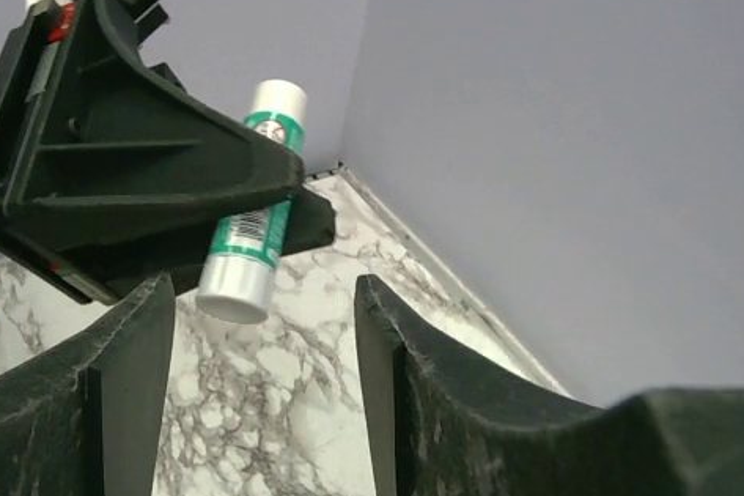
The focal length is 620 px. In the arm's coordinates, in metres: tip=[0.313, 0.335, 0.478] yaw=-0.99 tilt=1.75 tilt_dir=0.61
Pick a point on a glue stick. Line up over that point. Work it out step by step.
Glue stick: pixel (238, 276)
Going straight down, the gripper lands at: (257, 318)
Gap right in the image ~ -0.006 m
Gap up in the image ~ 0.010 m
Image right, in the arm's axes = (cos(yaw), sin(yaw)) = (cos(-0.99), sin(-0.99)) = (0.549, -0.836)
Image up, in the arm's axes = (-sin(yaw), cos(yaw)) = (0.836, 0.549)
Move = gap right * image right + gap up * image up = -0.006 * (0.549, -0.836) + 0.010 * (0.836, 0.549) = (0.005, 0.011) m
New position = tip + move = (0.313, 0.335) + (0.005, 0.011) = (0.318, 0.346) m
Distance to move = sqrt(0.005**2 + 0.011**2) = 0.012 m
Lined up to begin with (within 0.02 m)? 0.012 < 0.02, so yes
